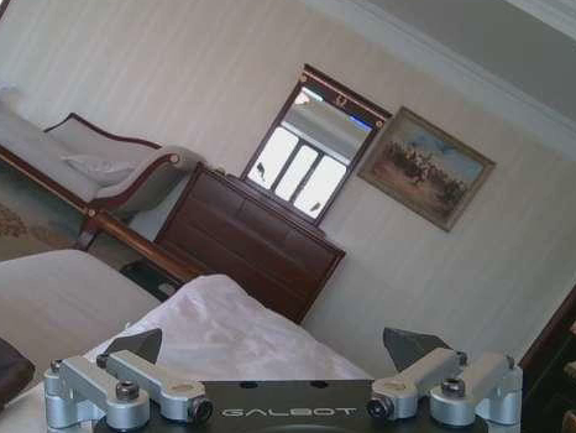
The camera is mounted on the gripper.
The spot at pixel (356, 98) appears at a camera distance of 3.66 metres.
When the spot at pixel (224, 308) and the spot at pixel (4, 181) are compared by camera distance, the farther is the spot at pixel (4, 181).
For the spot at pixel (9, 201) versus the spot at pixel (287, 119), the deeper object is the spot at pixel (287, 119).
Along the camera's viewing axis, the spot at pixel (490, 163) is 3.70 metres out.
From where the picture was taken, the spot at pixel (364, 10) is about 3.67 metres away.
